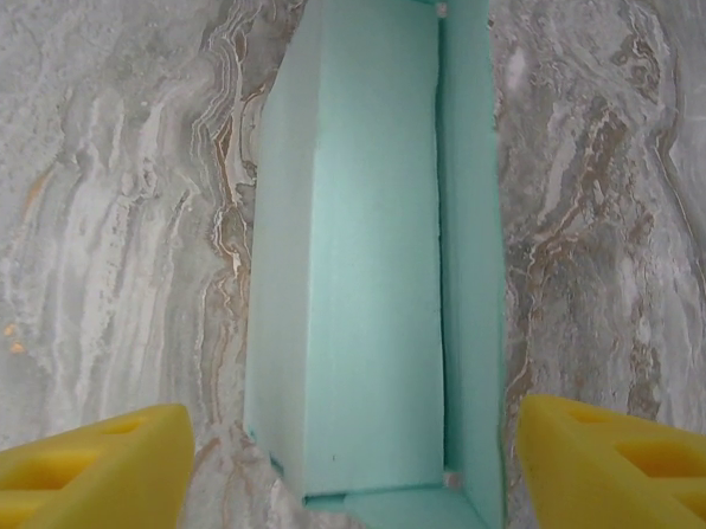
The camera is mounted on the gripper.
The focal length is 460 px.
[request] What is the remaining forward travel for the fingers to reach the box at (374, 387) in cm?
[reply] That'd be 2 centimetres.
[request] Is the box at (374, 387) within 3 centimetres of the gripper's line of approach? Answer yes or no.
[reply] yes
